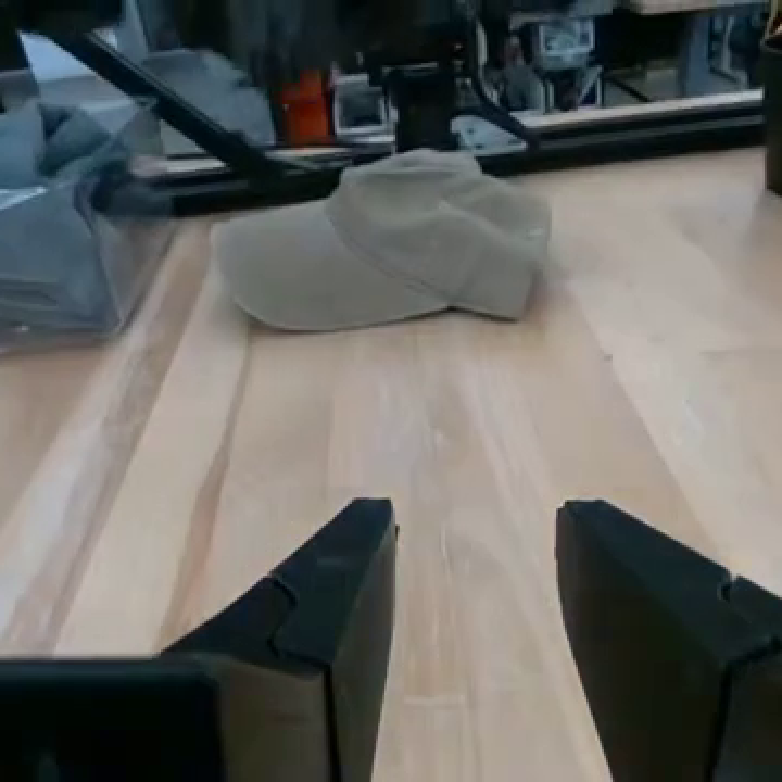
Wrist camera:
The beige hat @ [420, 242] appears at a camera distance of 15.8 inches.
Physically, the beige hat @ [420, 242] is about 7.8 inches in length.
